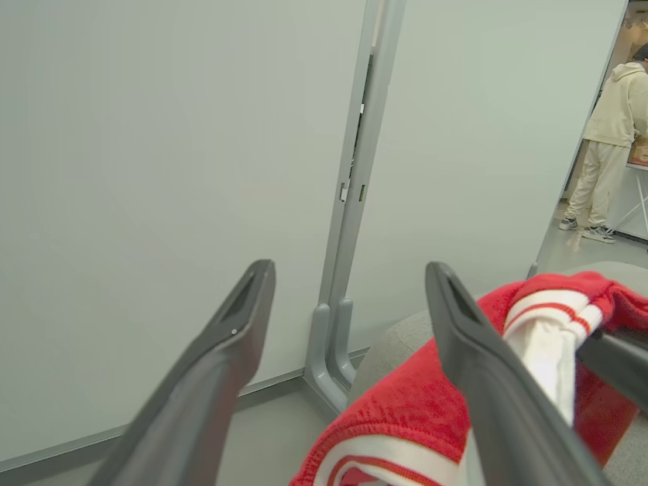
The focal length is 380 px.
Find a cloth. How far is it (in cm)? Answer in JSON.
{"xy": [618, 122], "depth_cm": 301.5}
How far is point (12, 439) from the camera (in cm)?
51.4
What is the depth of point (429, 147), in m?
0.837
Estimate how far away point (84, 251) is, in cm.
49.2
